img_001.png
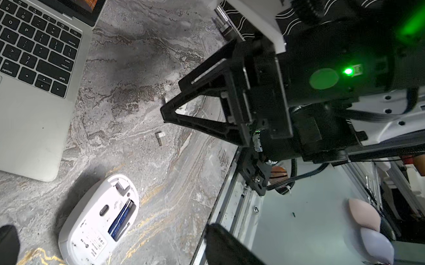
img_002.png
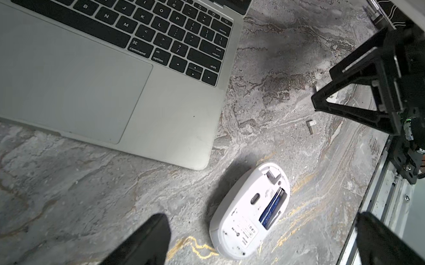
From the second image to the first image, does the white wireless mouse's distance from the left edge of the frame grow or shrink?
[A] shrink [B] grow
[A] shrink
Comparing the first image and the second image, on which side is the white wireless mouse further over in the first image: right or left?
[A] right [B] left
[B] left
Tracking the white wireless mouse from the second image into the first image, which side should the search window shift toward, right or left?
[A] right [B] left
[B] left
